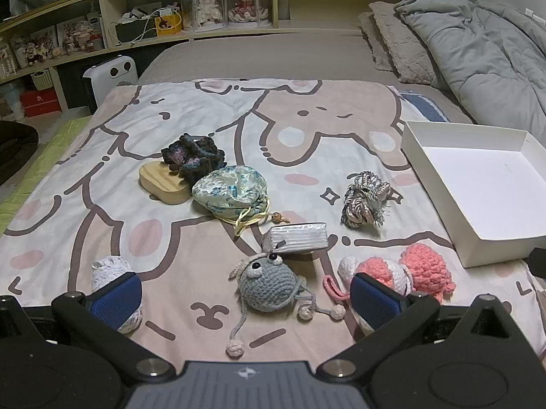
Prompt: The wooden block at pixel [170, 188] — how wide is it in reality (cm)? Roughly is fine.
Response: 4 cm

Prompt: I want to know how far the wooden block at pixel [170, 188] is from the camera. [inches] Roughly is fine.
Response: 16 in

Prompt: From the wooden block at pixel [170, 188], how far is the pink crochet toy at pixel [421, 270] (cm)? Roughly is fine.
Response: 32 cm

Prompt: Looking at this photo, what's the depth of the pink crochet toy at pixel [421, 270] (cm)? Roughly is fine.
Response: 27 cm

